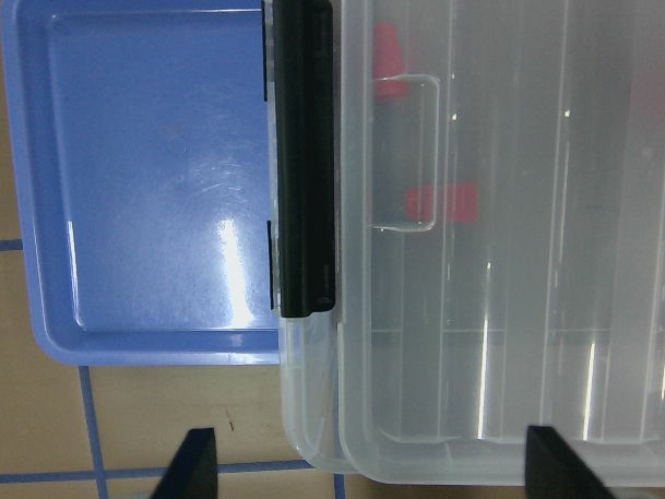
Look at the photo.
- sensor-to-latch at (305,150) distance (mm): 281
